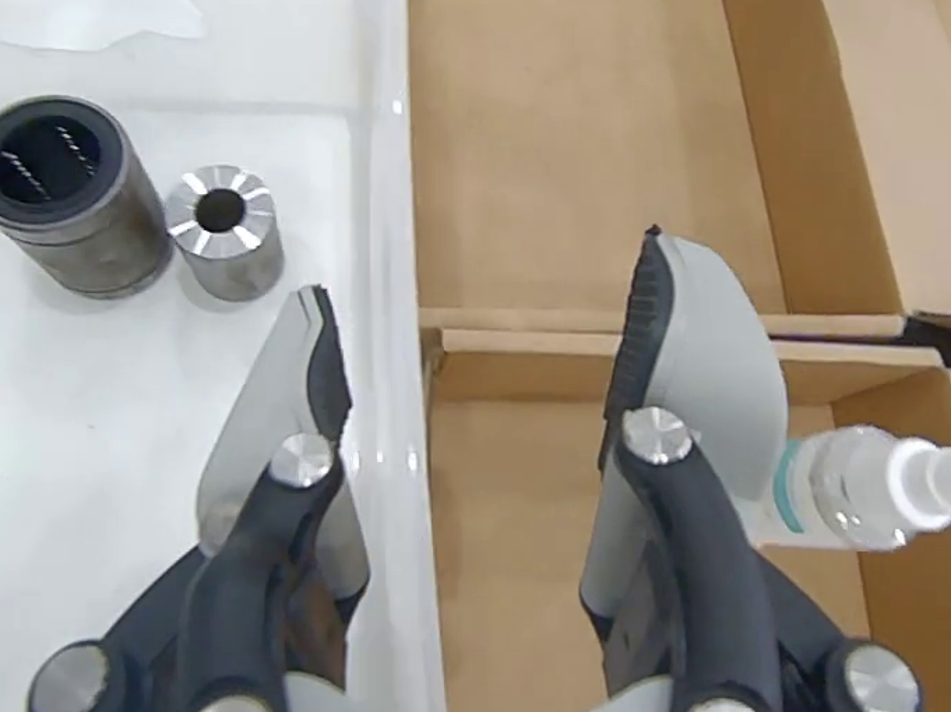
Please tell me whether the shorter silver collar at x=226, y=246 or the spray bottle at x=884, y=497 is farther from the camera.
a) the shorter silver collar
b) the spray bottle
a
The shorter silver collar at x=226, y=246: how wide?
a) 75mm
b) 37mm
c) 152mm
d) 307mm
b
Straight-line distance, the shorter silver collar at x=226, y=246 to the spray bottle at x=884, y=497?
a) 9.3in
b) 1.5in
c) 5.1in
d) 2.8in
a
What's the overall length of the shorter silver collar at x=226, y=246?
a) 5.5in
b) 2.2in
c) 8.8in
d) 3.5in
b
